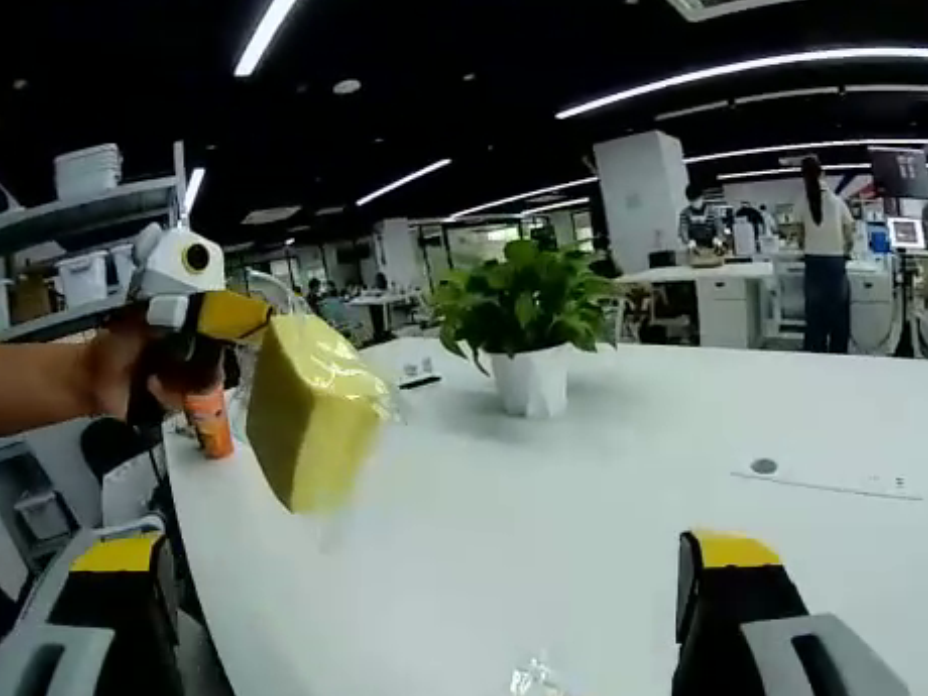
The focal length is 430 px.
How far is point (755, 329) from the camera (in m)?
2.52
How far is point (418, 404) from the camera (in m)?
0.98
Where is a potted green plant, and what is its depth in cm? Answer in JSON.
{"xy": [525, 305], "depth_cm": 68.2}
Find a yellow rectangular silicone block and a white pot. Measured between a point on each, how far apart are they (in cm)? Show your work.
Yellow rectangular silicone block: pixel (317, 406), depth ≈ 18.5 cm
White pot: pixel (529, 380), depth ≈ 75.3 cm
Difference across the image ≈ 23.5 cm
Depth difference = 75.3 − 18.5 = 56.8 cm
Straight-line distance = √(difference across the image² + depth difference²) = √(23.5² + 56.8²) = 61.5 cm
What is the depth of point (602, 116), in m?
4.37
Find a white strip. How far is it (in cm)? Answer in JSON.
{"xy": [255, 53], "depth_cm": 205.2}
